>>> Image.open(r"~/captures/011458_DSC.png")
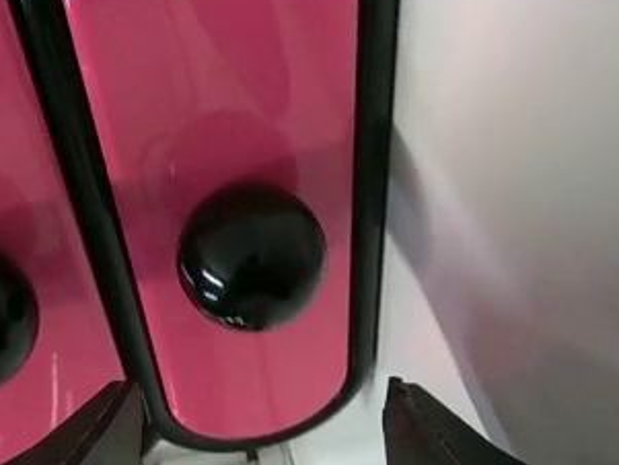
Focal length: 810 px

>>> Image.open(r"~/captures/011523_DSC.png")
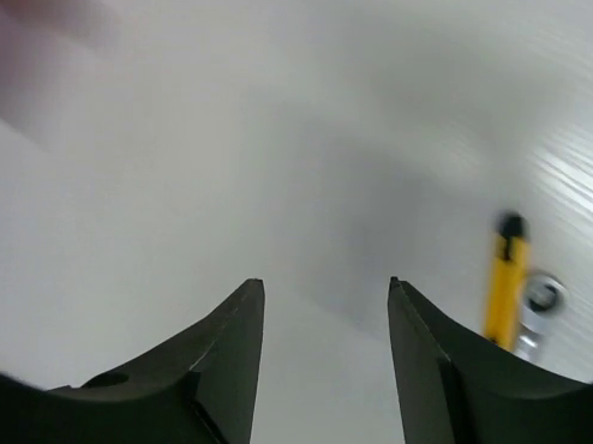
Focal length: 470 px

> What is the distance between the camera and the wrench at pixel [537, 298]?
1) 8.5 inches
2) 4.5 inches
1
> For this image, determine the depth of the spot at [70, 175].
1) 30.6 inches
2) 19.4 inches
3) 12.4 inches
3
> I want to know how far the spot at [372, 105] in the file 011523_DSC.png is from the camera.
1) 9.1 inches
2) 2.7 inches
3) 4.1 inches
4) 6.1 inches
1
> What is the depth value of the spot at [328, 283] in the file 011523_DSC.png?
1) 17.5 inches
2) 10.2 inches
2
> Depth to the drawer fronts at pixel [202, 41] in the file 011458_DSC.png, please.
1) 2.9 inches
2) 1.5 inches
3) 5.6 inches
3
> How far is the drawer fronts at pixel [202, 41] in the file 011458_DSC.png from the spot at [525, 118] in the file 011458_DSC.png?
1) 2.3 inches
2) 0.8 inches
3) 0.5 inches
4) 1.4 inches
1
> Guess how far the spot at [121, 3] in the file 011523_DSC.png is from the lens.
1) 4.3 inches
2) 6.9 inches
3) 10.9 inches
3
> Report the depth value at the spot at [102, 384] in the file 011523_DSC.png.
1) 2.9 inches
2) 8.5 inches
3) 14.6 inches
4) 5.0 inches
1
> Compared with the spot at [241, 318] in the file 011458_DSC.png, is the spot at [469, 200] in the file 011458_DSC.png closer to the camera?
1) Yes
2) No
1
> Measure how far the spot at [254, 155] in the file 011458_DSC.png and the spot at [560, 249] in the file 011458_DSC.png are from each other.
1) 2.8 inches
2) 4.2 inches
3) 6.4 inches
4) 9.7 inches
1
